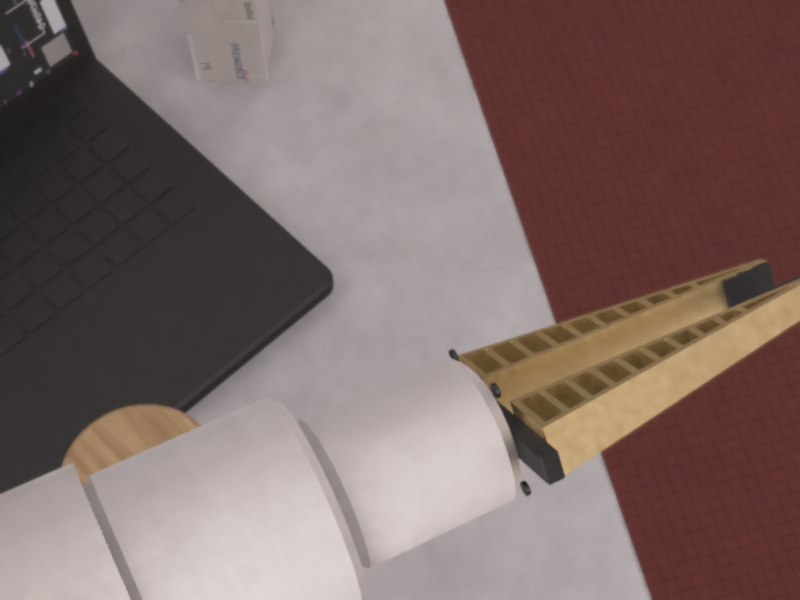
Query: Along the viewing direction, how far away is the surface at [189, 420]? Reply in plain English.
Result: About 0.649 m.
Query: Tell me the distance between the camera and the surface at [4, 49]. Reply in plain English.
Result: About 0.842 m.
Query: Checking: how far is the surface at [185, 331] from my camera right now? Reply in plain English.
Result: Close to 0.795 m.
Query: Which of the surface at [584, 205] and the surface at [83, 160] is at the greater distance from the camera? Reply in plain English.
Result: The surface at [584, 205], I'd say.
Query: Checking: how far is the surface at [584, 205] from the surface at [185, 331]? Reply in plain English.
Result: About 0.896 m, straight-line.
Query: How far off is the surface at [268, 299] from whoever took this picture? Reply in plain English.
Result: 0.803 m, roughly.
Query: Guess how far the surface at [169, 367] is from the lens. Reply in plain English.
Result: I'd say 0.784 m.
Query: Give an estimate of the distance between the surface at [268, 299] and the surface at [169, 367]. Reply in plain English.
Result: Close to 0.063 m.
